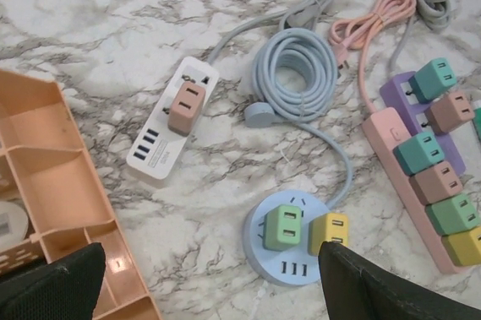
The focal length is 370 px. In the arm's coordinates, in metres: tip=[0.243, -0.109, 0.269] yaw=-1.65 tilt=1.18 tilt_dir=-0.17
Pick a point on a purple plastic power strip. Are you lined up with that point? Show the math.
Purple plastic power strip: pixel (404, 102)
Where the gripper would land, going straight down: (166, 288)
Error right in the picture: about 0.304 m
Error up in the picture: about 0.245 m
Picture right, in the arm's axes = (cos(yaw), sin(yaw)) = (cos(-1.65), sin(-1.65)) = (-0.079, -0.997)
Picture up, in the arm's axes = (-sin(yaw), cos(yaw)) = (0.997, -0.079)
Move = error right * picture right + error up * picture up = 0.304 * (-0.079, -0.997) + 0.245 * (0.997, -0.079) = (0.220, -0.322) m
New position = tip + move = (0.243, -0.109) + (0.220, -0.322) = (0.463, -0.431) m
Distance to move = sqrt(0.220^2 + (-0.322)^2) = 0.390 m
Lined up (within 0.02 m)? 0.390 >= 0.02, so no
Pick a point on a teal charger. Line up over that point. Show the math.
Teal charger: pixel (419, 154)
Where the gripper would land, going straight down: (166, 288)
Error right in the picture: about 0.284 m
Error up in the picture: about 0.152 m
Picture right, in the arm's axes = (cos(yaw), sin(yaw)) = (cos(-1.65), sin(-1.65)) = (-0.079, -0.997)
Picture up, in the arm's axes = (-sin(yaw), cos(yaw)) = (0.997, -0.079)
Move = error right * picture right + error up * picture up = 0.284 * (-0.079, -0.997) + 0.152 * (0.997, -0.079) = (0.129, -0.295) m
New position = tip + move = (0.243, -0.109) + (0.129, -0.295) = (0.372, -0.404) m
Distance to move = sqrt(0.129^2 + (-0.295)^2) = 0.322 m
Lined up before moving (within 0.02 m)? 0.322 >= 0.02, so no
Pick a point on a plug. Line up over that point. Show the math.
Plug: pixel (330, 225)
Where the gripper would land, going straight down: (166, 288)
Error right in the picture: about 0.156 m
Error up in the picture: about 0.060 m
Picture right, in the arm's axes = (cos(yaw), sin(yaw)) = (cos(-1.65), sin(-1.65)) = (-0.079, -0.997)
Picture up, in the arm's axes = (-sin(yaw), cos(yaw)) = (0.997, -0.079)
Move = error right * picture right + error up * picture up = 0.156 * (-0.079, -0.997) + 0.060 * (0.997, -0.079) = (0.047, -0.160) m
New position = tip + move = (0.243, -0.109) + (0.047, -0.160) = (0.290, -0.269) m
Distance to move = sqrt(0.047^2 + (-0.160)^2) = 0.167 m
Lined up before moving (within 0.02 m)? 0.167 >= 0.02, so no
